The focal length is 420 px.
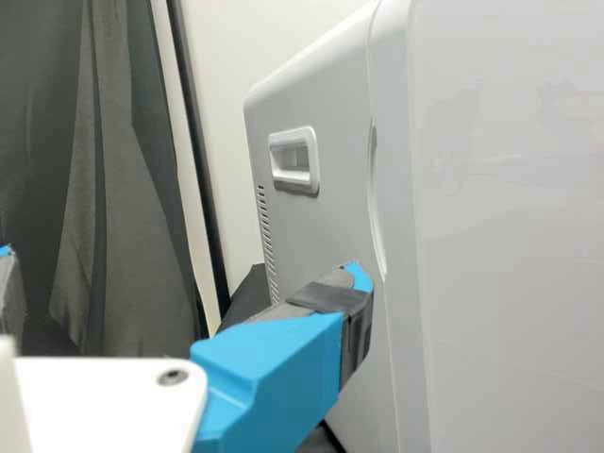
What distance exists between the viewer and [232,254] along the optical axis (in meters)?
1.034

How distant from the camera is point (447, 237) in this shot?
207 millimetres

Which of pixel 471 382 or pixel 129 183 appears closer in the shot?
pixel 471 382

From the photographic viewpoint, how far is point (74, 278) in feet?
2.911

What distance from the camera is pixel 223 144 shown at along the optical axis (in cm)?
98.8

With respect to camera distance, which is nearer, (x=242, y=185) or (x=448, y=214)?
(x=448, y=214)

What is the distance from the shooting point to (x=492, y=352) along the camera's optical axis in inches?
9.03

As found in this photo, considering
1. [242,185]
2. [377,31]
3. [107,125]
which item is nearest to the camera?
[377,31]

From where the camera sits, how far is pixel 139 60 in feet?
2.641

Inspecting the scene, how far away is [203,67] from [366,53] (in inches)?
33.20

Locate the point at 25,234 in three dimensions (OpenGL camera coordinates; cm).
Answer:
(-57.8, -1.3, -90.0)

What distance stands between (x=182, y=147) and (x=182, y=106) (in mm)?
92

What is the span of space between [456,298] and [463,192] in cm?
5.4

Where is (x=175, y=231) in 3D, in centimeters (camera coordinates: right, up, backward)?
(-24.9, -0.7, -84.3)

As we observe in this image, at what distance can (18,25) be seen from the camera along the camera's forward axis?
823 mm

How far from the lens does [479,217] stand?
0.683ft

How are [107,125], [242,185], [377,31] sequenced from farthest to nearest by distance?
[242,185] > [107,125] > [377,31]

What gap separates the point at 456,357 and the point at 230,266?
0.855 m

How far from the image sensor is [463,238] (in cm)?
20.8

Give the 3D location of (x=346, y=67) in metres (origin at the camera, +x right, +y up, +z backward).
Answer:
(0.025, 0.087, -0.229)

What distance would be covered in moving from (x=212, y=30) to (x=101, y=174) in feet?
1.319

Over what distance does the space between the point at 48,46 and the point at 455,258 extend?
90.7 cm
